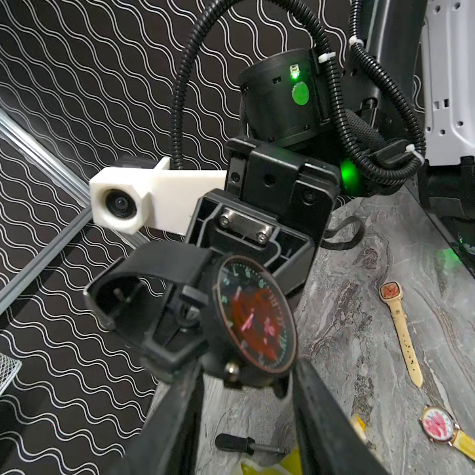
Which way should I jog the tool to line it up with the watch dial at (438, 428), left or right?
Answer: Right.
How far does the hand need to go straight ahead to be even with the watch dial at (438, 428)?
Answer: 0.099 m.
